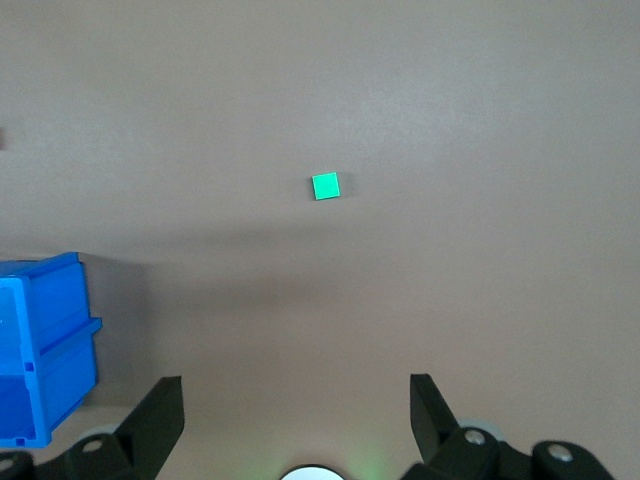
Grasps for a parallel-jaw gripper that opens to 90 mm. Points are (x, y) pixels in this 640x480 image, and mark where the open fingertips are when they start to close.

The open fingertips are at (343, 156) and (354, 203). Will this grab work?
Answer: No

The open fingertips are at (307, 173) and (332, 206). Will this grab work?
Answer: Yes

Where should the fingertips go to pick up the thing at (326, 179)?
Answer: [[308, 188], [345, 183]]

